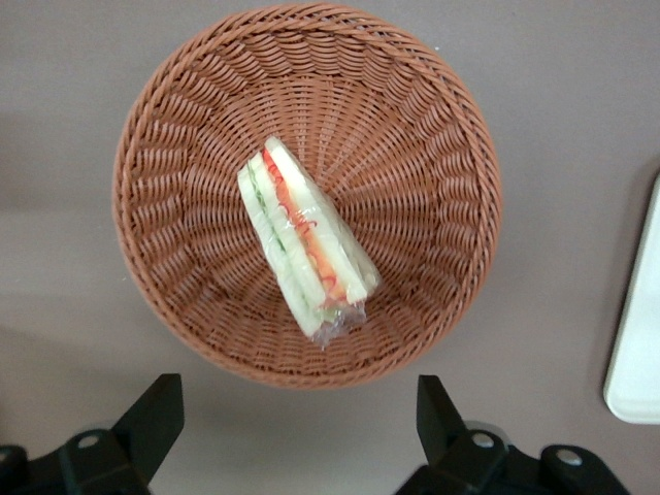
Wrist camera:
Quick one: depth of the point at column 104, row 357? Roughly is fine. Use a full sentence. The z-distance from the camera to the point at column 104, row 357 is 16 in.
What's the spatial distance between the point at column 455, row 278 and the point at column 163, row 366? Roughly is fine. Use a full sentence. Measured point to point, the point at column 455, row 278 and the point at column 163, row 366 are 12 in apart.
Where along the depth axis is the point at column 163, row 366, counting from the camera? Roughly is fine. Use a full sentence. The distance between the lens and the point at column 163, row 366 is 16 in.
Distance of the point at column 527, row 300 from the lens? Roughly is fine. Use a full sentence. The point at column 527, row 300 is at a depth of 15 in.
which is nearer, the point at column 101, row 403 or the point at column 455, row 278
Use a full sentence. Between the point at column 101, row 403 and the point at column 455, row 278, the lens is nearest to the point at column 455, row 278.
Give me the range from the camera to the point at column 613, row 370. Roughly is fine. Use a full sentence. The point at column 613, row 370 is at a depth of 15 in.
Could you estimate how far the point at column 622, row 272 is from the camera? Roughly is fine. Use a full sentence. Relative to the camera, the point at column 622, row 272 sits at a depth of 14 in.
Distance, the point at column 527, row 300 to the point at column 101, row 403? Roughly is fine. Use a full sentence. A string stretched from the point at column 527, row 300 to the point at column 101, row 403 would measure 17 in.
